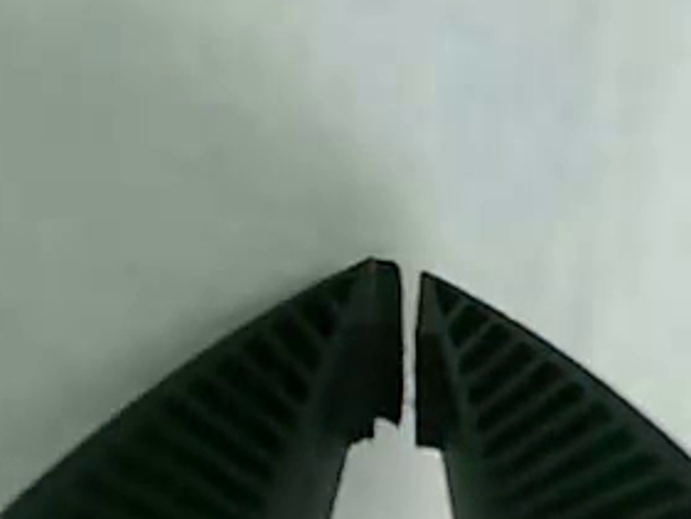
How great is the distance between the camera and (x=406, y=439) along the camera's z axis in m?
0.130

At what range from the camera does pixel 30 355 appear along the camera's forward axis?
12.5 cm

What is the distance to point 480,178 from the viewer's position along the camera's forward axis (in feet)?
0.409

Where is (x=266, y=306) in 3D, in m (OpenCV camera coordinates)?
(-0.009, 0.005, 0.126)

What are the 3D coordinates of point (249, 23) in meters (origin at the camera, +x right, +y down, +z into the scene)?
(-0.010, -0.025, 0.119)

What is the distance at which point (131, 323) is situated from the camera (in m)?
0.126

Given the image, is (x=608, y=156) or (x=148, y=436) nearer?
(x=148, y=436)

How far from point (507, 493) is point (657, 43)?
0.057 m

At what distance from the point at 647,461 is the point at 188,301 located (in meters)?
0.054

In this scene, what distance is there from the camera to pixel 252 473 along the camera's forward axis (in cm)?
9.8

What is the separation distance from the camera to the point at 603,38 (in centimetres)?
12.2

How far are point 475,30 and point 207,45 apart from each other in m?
0.029

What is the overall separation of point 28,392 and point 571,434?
0.198 feet

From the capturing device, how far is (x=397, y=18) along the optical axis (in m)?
0.120

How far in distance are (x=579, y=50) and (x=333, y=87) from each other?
28mm

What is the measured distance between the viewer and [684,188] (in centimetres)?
12.7

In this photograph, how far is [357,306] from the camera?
11.6cm

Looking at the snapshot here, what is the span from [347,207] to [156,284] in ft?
0.073

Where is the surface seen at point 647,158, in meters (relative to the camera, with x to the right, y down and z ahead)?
(0.035, -0.012, 0.125)
